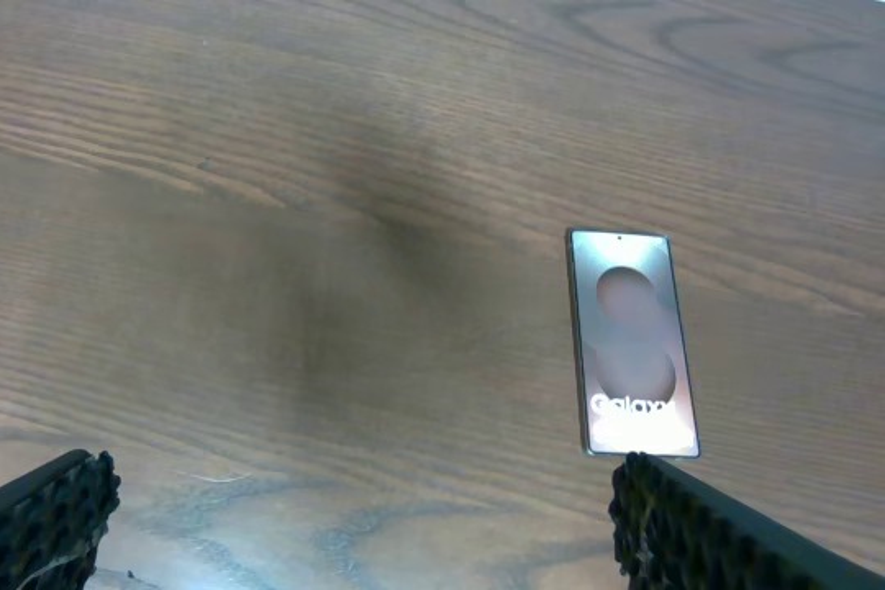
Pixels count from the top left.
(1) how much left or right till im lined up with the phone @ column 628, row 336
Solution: right: 7.5 in
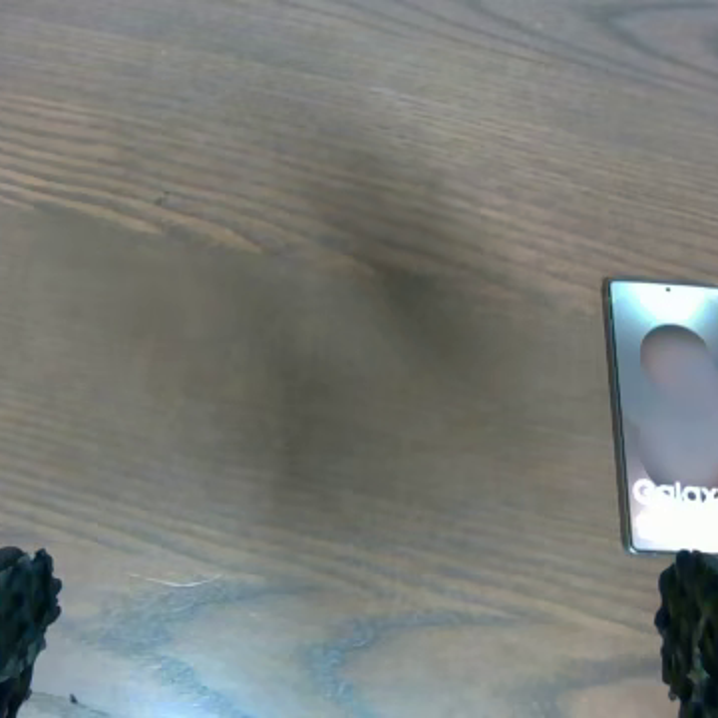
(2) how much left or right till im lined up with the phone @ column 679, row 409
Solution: right: 7.5 in
